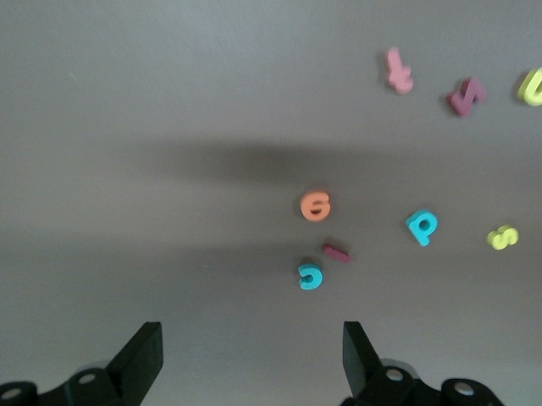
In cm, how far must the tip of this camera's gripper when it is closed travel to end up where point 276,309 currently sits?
16.8

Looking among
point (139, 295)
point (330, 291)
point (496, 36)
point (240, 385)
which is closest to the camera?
point (496, 36)

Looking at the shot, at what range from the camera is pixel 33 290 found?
0.292 meters

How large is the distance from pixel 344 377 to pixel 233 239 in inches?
8.54

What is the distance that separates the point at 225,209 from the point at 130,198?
0.078m

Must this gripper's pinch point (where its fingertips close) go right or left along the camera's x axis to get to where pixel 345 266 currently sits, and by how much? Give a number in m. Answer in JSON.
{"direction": "right", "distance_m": 0.079}

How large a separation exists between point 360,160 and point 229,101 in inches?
4.63

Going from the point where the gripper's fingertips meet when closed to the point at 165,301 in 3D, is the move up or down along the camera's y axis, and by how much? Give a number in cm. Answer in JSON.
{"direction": "down", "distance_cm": 2.8}

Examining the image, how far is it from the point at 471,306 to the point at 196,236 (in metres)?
0.299

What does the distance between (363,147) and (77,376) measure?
0.793 ft

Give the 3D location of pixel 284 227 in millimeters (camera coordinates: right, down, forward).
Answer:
(9, 18, 293)

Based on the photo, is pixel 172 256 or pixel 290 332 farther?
pixel 290 332

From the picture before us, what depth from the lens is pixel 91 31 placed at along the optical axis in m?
0.224

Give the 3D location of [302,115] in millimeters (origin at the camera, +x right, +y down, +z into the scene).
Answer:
(23, -72, 259)

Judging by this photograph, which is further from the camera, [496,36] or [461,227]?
[461,227]

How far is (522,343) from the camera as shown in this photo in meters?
0.380

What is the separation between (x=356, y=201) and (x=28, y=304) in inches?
12.27

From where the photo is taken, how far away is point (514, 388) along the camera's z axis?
409 mm

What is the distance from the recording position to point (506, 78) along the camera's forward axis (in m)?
0.263

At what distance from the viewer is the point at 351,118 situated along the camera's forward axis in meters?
0.264

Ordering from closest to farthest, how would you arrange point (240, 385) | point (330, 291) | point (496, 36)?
point (496, 36)
point (330, 291)
point (240, 385)

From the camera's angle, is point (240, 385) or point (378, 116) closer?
point (378, 116)

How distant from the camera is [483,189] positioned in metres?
0.299

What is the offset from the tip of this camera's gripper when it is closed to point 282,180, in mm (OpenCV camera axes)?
(18, -84, 113)

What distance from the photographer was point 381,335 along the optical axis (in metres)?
0.353

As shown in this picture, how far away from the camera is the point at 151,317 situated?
0.315 m

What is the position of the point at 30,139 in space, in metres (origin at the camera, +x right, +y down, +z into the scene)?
(-0.184, -0.050, 0.246)
